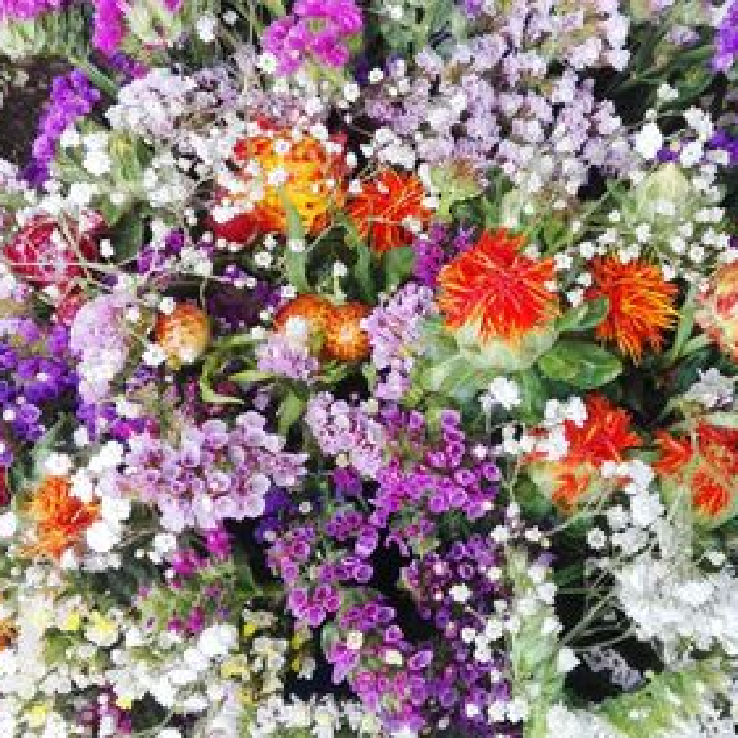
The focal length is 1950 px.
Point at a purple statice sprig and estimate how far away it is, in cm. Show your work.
Position in the image: (59, 122)
Opposite edges: (30, 182), (82, 72)
Span in the image = √((82 - 30)² + (182 - 72)²) = 122 px
Actual span ≈ 4.2 cm
Distance from the camera = focal length × actual span / span in the image = 1950 × 4.2 / 122 = 67.1 cm
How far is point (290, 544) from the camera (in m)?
0.61
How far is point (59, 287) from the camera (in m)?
0.65
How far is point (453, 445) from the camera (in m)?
0.61
